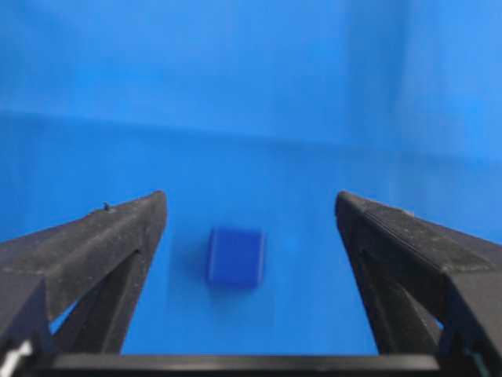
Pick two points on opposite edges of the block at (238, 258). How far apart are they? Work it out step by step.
Real span ≈ 3.8 cm
Edge pixels: (207, 257), (263, 259)
Span in the image = √((263 − 207)² + (259 − 257)²) = 56 px
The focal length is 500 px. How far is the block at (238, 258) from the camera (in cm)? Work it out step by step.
Depth = focal length × real span / span in the image = 500 × 3.8 / 56 = 33.9 cm
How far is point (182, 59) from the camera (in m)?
0.430
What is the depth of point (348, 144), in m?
0.419
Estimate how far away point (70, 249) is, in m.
0.106
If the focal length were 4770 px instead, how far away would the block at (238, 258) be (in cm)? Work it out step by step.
Depth = focal length × real span / span in the image = 4770 × 3.8 / 56 = 323.7 cm
